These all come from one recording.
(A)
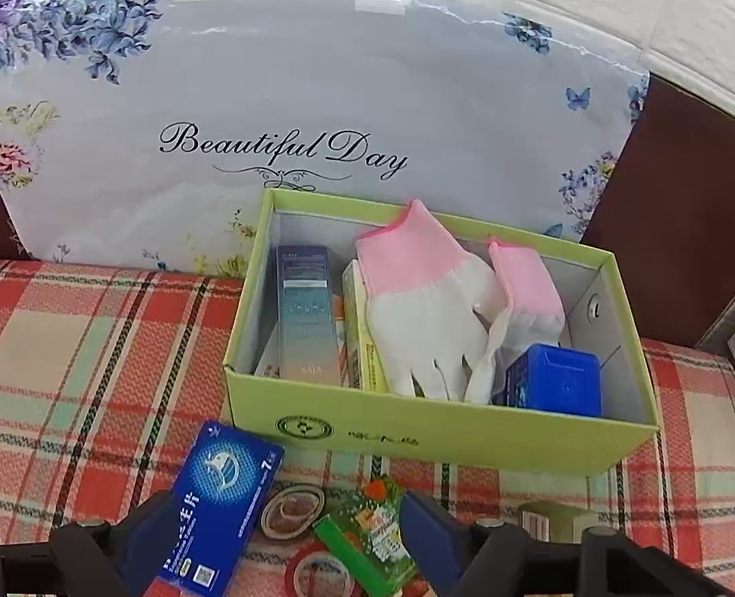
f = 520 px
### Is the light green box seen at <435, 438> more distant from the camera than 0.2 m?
yes

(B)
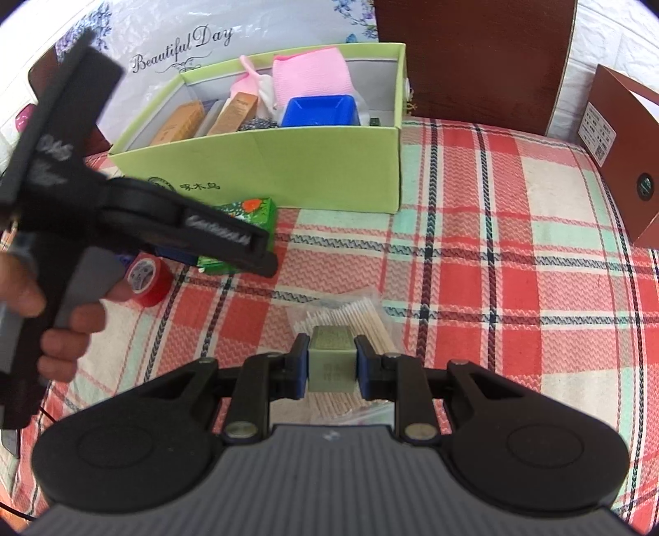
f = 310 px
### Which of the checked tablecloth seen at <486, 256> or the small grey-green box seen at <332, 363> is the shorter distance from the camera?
the small grey-green box

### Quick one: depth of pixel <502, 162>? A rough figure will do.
0.25 m

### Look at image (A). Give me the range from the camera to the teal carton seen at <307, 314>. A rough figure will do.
0.36 m

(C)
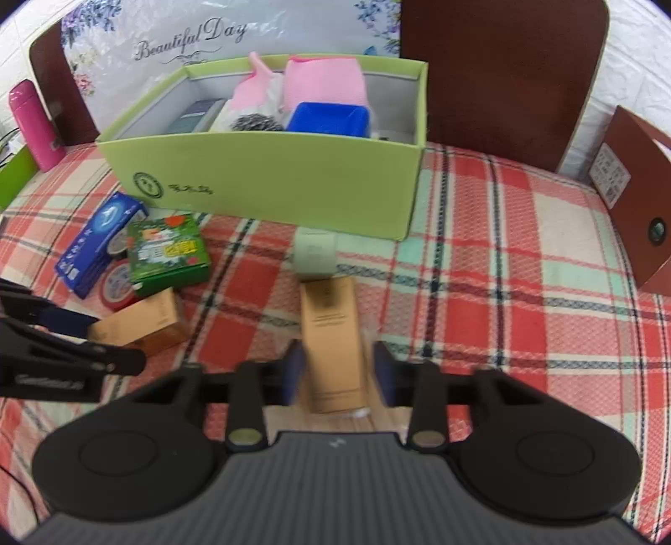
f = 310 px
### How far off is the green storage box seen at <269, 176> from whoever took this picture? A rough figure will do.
0.20 m

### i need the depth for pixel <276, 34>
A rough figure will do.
0.24 m

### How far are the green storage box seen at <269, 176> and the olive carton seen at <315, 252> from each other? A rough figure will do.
0.08 m

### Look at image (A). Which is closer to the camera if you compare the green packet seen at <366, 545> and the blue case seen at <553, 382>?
the green packet

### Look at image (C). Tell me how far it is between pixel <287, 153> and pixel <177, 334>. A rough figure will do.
0.14 m

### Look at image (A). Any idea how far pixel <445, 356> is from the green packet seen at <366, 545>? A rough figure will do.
0.14 m

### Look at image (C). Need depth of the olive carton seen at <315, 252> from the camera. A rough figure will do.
0.16 m

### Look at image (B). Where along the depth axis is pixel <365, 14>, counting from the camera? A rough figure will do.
0.22 m

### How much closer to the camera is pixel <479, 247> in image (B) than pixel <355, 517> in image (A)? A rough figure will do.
0.06 m

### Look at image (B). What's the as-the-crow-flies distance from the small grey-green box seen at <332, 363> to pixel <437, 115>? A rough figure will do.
0.31 m

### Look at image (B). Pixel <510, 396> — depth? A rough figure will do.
0.07 m

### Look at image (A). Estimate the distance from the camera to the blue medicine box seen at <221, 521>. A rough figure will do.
0.28 m

